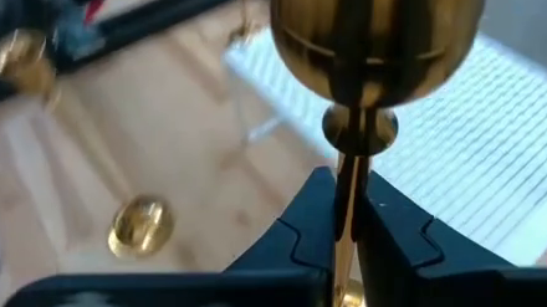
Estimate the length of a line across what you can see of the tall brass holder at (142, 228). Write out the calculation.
Actual span ≈ 25.0 cm
Opposite edges: (10, 35), (156, 251)
Span in the image = √((156 - 10)² + (251 - 35)²) = 261 px
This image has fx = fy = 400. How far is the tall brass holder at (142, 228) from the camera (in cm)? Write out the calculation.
Depth = focal length × actual span / span in the image = 400 × 25.0 / 261 = 38.3 cm
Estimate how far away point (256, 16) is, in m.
0.681
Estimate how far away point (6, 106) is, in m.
0.552
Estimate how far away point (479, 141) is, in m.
0.331
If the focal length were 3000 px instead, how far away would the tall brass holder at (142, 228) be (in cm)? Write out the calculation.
Depth = focal length × actual span / span in the image = 3000 × 25.0 / 261 = 287.4 cm
